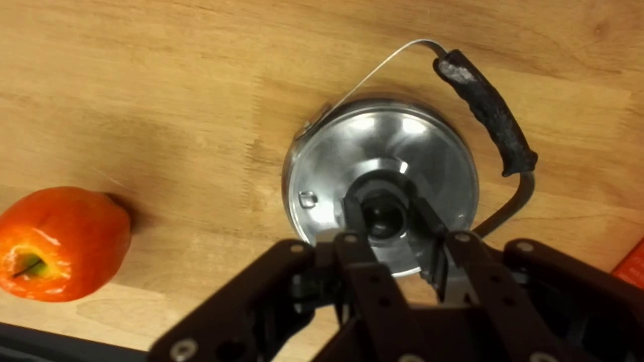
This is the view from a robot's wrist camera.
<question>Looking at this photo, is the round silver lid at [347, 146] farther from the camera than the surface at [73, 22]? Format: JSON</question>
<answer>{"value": false}</answer>
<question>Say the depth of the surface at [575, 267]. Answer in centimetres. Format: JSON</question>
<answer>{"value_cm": 11.1}</answer>
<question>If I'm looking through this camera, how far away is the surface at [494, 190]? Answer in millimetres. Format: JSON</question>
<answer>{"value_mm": 268}</answer>
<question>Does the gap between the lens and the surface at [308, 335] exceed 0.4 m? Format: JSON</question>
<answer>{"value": false}</answer>
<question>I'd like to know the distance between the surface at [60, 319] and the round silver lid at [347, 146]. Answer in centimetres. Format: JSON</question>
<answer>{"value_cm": 33.6}</answer>
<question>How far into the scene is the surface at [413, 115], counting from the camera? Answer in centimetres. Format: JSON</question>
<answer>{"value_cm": 18.1}</answer>
